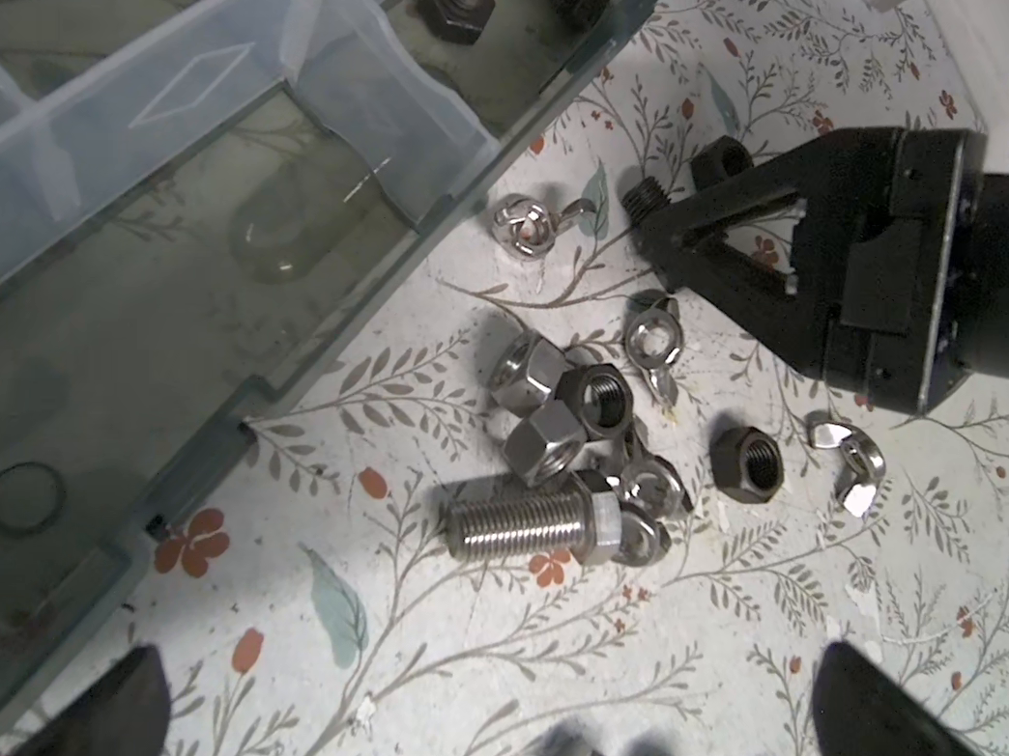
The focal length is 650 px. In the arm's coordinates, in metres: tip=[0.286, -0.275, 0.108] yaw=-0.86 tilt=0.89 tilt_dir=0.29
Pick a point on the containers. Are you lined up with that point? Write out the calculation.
Containers: at (122, 103)
Spot straight below the gripper: (333, 617)
Error right in the picture ≈ -0.063 m
Error up in the picture ≈ 0.097 m
Picture right, in the arm's axes = (cos(yaw), sin(yaw)) = (cos(-0.86), sin(-0.86)) = (0.652, -0.758)
Picture up, in the arm's axes = (-sin(yaw), cos(yaw)) = (0.758, 0.652)
Move = error right × picture right + error up × picture up = -0.063 × (0.652, -0.758) + 0.097 × (0.758, 0.652) = (0.032, 0.111) m
Goal = tip + move = (0.286, -0.275) + (0.032, 0.111) = (0.318, -0.164) m
Distance to move = √(0.032² + 0.111²) = 0.116 m
Lined up (within 0.02 m)? 0.116 ≥ 0.02, so no
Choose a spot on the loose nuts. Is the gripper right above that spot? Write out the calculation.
Loose nuts: at (564, 414)
Spot straight below the gripper: (333, 617)
Error right in the picture ≈ 0.059 m
Error up in the picture ≈ 0.051 m
Picture right, in the arm's axes = (cos(yaw), sin(yaw)) = (cos(-0.86), sin(-0.86)) = (0.652, -0.758)
Picture up, in the arm's axes = (-sin(yaw), cos(yaw)) = (0.758, 0.652)
Move = error right × picture right + error up × picture up = 0.059 × (0.652, -0.758) + 0.051 × (0.758, 0.652) = (0.077, -0.011) m
Goal = tip + move = (0.286, -0.275) + (0.077, -0.011) = (0.363, -0.286) m
Distance to move = √(0.077² + (-0.011)²) = 0.078 m
Lined up (within 0.02 m)? 0.078 ≥ 0.02, so no
